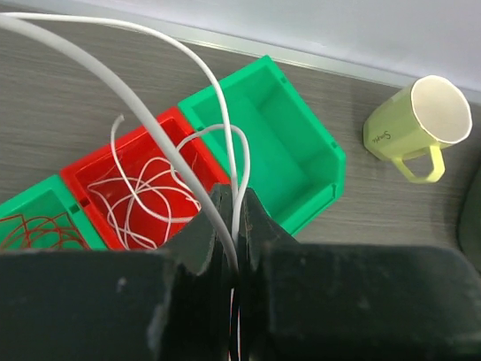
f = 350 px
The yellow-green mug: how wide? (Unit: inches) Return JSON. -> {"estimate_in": 3.5}
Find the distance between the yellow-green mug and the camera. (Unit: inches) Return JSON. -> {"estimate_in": 14.5}
